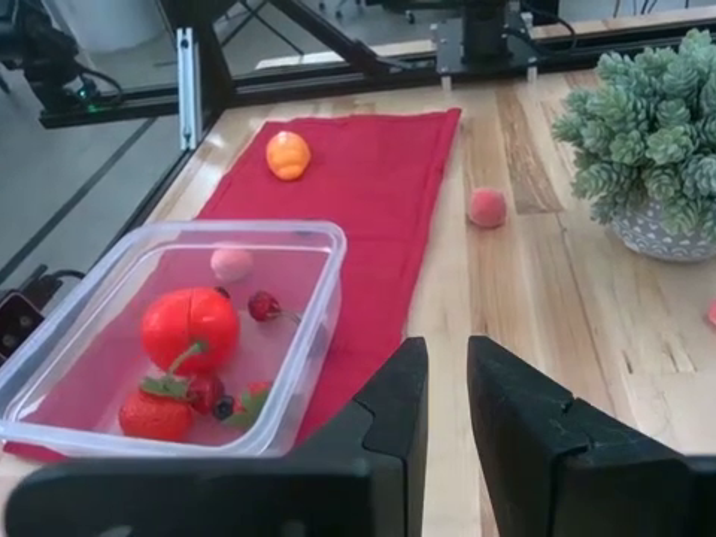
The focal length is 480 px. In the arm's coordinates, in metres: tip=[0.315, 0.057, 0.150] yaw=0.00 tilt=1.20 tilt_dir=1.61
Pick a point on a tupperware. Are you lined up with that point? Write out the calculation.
Tupperware: at (46, 403)
Going straight down, the gripper lands: below the image
Error right in the image ≈ -0.226 m
Error up in the image ≈ 0.082 m
Image right, in the arm's axes = (cos(yaw), sin(yaw)) = (cos(0.00), sin(0.00)) = (1.000, 0.000)
Image up, in the arm's axes = (-sin(yaw), cos(yaw)) = (0.000, 1.000)
Move = error right · image right + error up · image up = -0.226 · (1.000, 0.000) + 0.082 · (0.000, 1.000) = (-0.226, 0.082) m
Goal = tip + move = (0.315, 0.057) + (-0.226, 0.082) = (0.089, 0.139) m
Length of the move = √((-0.226)² + 0.082²) = 0.240 m
Lined up (within 0.02 m)? 0.240 ≥ 0.02, so no
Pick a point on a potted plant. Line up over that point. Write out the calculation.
Potted plant: at (695, 132)
Going straight down, the gripper lands: below the image
Error right in the image ≈ 0.147 m
Error up in the image ≈ 0.178 m
Image right, in the arm's axes = (cos(yaw), sin(yaw)) = (cos(0.00), sin(0.00)) = (1.000, 0.000)
Image up, in the arm's axes = (-sin(yaw), cos(yaw)) = (0.000, 1.000)
Move = error right · image right + error up · image up = 0.147 · (1.000, 0.000) + 0.178 · (0.000, 1.000) = (0.147, 0.178) m
Goal = tip + move = (0.315, 0.057) + (0.147, 0.178) = (0.462, 0.235) m
Length of the move = √(0.147² + 0.178²) = 0.231 m
Lined up already (within 0.02 m)? 0.231 ≥ 0.02, so no
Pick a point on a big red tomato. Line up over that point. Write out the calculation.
Big red tomato: at (188, 321)
Going straight down, the gripper lands: below the image
Error right in the image ≈ -0.155 m
Error up in the image ≈ 0.130 m
Image right, in the arm's axes = (cos(yaw), sin(yaw)) = (cos(0.00), sin(0.00)) = (1.000, 0.000)
Image up, in the arm's axes = (-sin(yaw), cos(yaw)) = (0.000, 1.000)
Move = error right · image right + error up · image up = -0.155 · (1.000, 0.000) + 0.130 · (0.000, 1.000) = (-0.155, 0.130) m
Goal = tip + move = (0.315, 0.057) + (-0.155, 0.130) = (0.160, 0.187) m
Length of the move = √((-0.155)² + 0.130²) = 0.202 m
Lined up already (within 0.02 m)? 0.202 ≥ 0.02, so no
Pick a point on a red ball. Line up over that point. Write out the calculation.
Red ball: at (487, 200)
Going straight down, the gripper lands: below the image
Error right in the image ≈ 0.045 m
Error up in the image ≈ 0.263 m
Image right, in the arm's axes = (cos(yaw), sin(yaw)) = (cos(0.00), sin(0.00)) = (1.000, 0.000)
Image up, in the arm's axes = (-sin(yaw), cos(yaw)) = (0.000, 1.000)
Move = error right · image right + error up · image up = 0.045 · (1.000, 0.000) + 0.263 · (0.000, 1.000) = (0.045, 0.263) m
Goal = tip + move = (0.315, 0.057) + (0.045, 0.263) = (0.360, 0.320) m
Length of the move = √(0.045² + 0.263²) = 0.267 m
Lined up already (within 0.02 m)? 0.267 ≥ 0.02, so no
